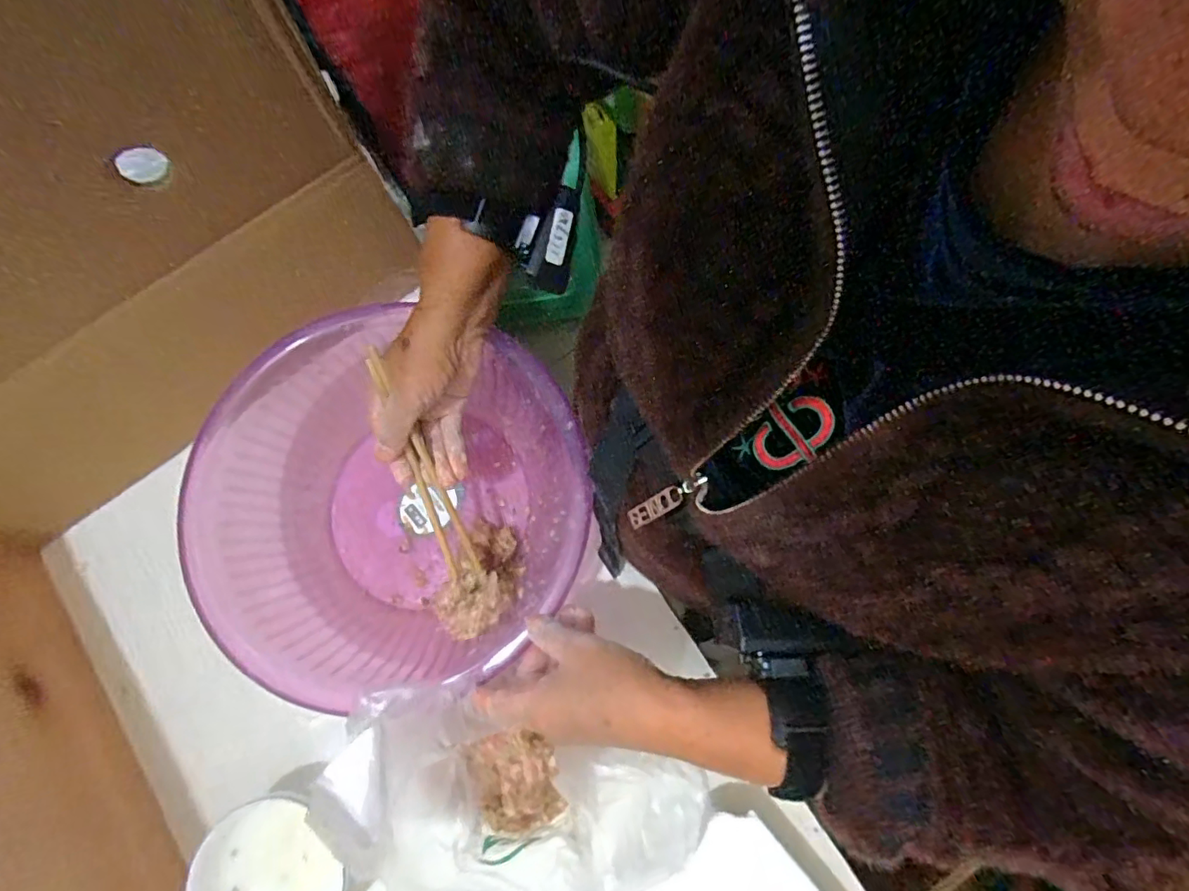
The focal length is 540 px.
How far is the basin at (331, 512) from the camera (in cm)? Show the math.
Opposite edges: (178, 507), (590, 507)
Real size ≈ 36.5 cm
Size in pixels = 590 - 178 = 412 px
Distance = focal length × real size / size in pixels = 540 × 36.5 / 412 = 47.8 cm
